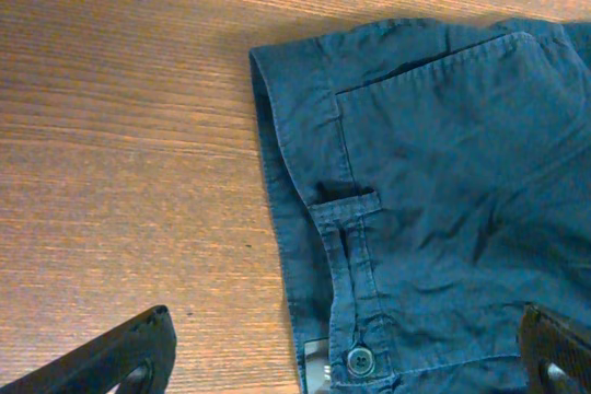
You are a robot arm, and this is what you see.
| nearest to tool tip (the dark navy woven shorts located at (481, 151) vs the button) | The button. |
